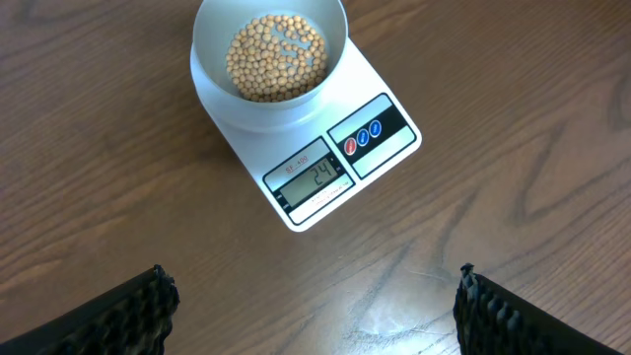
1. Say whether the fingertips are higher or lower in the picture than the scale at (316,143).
Lower
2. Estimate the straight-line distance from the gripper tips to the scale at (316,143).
Roughly 211mm
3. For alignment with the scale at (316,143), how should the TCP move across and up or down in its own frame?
Left by 1mm; down by 30mm
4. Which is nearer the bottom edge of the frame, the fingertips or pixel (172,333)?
Pixel (172,333)
